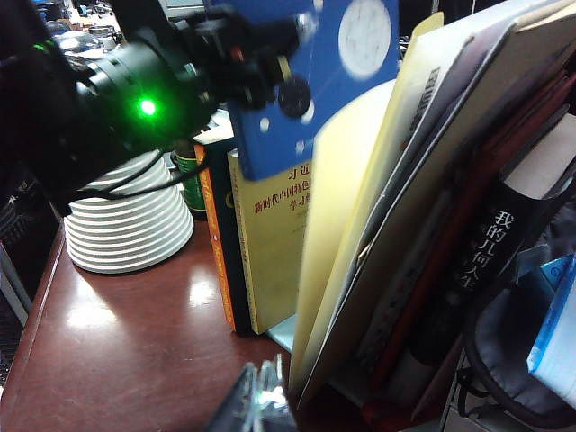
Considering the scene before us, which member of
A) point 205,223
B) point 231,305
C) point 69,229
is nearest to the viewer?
point 231,305

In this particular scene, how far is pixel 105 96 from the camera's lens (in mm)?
211

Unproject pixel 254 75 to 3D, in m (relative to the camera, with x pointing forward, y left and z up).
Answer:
(0.240, 0.023, 0.082)

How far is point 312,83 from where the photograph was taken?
31.9 cm

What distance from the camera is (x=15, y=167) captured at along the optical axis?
194 millimetres

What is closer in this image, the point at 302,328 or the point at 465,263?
the point at 465,263

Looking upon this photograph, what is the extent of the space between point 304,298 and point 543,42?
198 mm

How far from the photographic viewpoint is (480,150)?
0.709 ft

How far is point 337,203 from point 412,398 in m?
0.205

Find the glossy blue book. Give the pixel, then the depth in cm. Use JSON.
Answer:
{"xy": [310, 81], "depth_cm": 31.7}

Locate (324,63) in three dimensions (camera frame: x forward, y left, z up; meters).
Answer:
(0.321, -0.024, 0.119)

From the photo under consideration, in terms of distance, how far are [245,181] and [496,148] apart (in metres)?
0.188

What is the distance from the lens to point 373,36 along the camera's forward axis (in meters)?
0.348

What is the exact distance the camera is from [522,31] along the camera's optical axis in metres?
0.130

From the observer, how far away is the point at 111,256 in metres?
0.517

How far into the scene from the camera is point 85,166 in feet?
0.693

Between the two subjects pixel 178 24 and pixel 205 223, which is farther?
pixel 205 223

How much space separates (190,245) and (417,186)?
437mm
